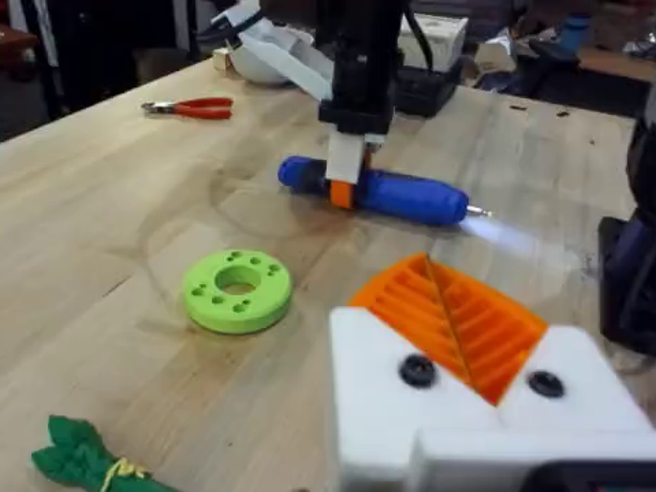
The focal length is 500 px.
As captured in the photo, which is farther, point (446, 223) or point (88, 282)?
point (446, 223)

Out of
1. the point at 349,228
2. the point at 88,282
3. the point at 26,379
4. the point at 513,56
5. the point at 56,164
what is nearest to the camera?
the point at 26,379

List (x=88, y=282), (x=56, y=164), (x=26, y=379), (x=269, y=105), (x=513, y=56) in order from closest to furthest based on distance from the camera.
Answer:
(x=26, y=379) → (x=88, y=282) → (x=56, y=164) → (x=269, y=105) → (x=513, y=56)

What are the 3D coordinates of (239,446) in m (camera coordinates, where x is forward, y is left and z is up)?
(0.310, 0.056, -0.126)

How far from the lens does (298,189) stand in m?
0.549

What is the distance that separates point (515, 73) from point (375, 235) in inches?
49.07

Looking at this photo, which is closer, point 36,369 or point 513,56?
point 36,369

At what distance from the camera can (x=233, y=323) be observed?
1.225 ft

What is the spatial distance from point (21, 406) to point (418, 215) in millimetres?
388

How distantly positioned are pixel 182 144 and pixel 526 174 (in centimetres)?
44.8

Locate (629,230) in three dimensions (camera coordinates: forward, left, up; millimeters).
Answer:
(461, -271, 14)

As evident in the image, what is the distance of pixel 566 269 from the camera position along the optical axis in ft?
1.612

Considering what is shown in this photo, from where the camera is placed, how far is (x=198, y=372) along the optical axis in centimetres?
35.3

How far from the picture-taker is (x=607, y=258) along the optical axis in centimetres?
49.3

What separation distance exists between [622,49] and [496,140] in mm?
1303

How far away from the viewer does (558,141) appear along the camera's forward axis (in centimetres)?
74.4

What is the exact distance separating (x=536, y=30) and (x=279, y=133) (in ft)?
4.627

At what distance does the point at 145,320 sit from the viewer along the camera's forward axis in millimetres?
390

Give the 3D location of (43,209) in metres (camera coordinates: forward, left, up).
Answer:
(0.504, 0.296, 0.038)

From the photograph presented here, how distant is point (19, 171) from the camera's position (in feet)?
1.848

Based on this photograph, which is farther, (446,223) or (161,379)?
(446,223)

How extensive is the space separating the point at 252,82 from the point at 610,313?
0.678m

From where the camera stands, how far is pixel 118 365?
0.352 meters
